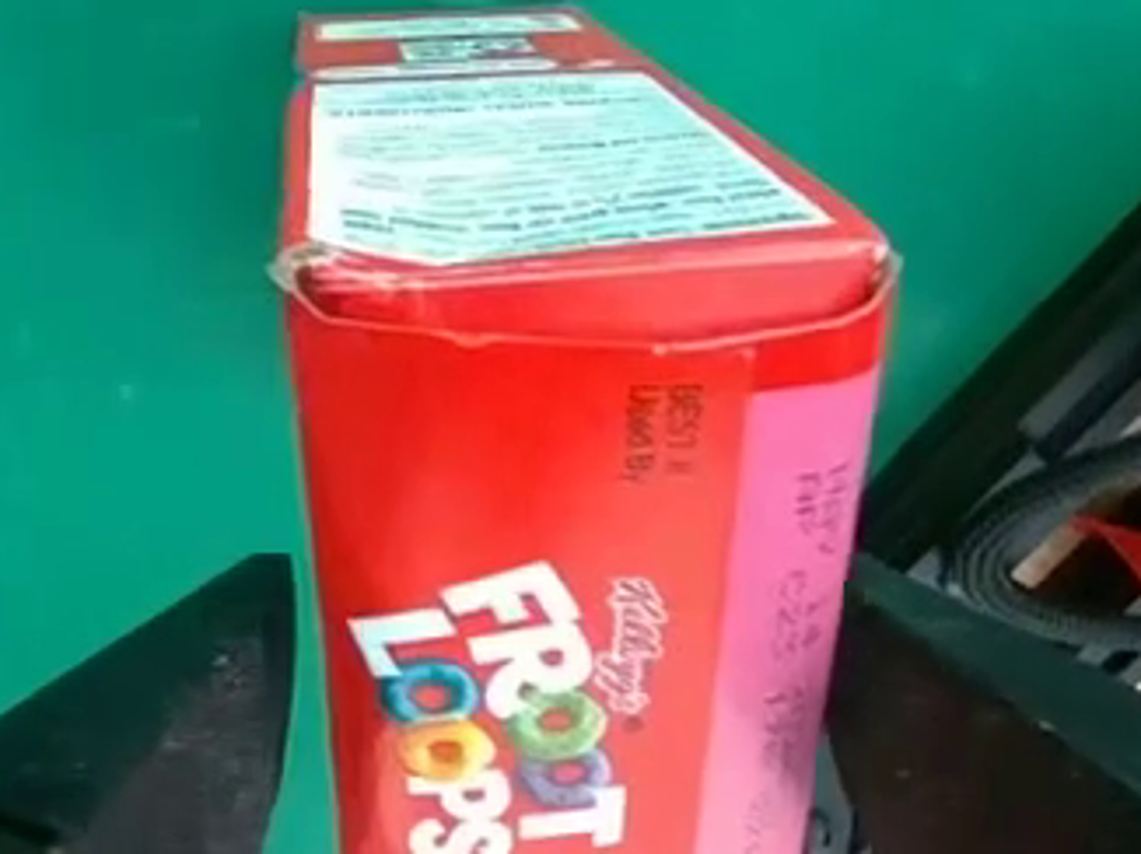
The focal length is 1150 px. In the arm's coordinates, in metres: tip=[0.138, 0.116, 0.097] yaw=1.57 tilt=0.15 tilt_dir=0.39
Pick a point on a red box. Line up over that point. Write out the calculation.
Red box: at (568, 481)
Spot straight below the gripper: (585, 615)
Offset right in the picture ≈ -0.006 m
Offset up in the picture ≈ 0.028 m
Picture right, in the arm's axes = (cos(yaw), sin(yaw)) = (cos(1.57), sin(1.57)) = (0.001, 1.000)
Picture up, in the arm's axes = (-sin(yaw), cos(yaw)) = (-1.000, 0.001)
Move = offset right * picture right + offset up * picture up = -0.006 * (0.001, 1.000) + 0.028 * (-1.000, 0.001) = (-0.028, -0.006) m
Goal = tip + move = (0.138, 0.116) + (-0.028, -0.006) = (0.110, 0.110) m
Length of the move = sqrt((-0.028)^2 + (-0.006)^2) = 0.029 m
Already lined up (within 0.02 m)? 0.029 >= 0.02, so no
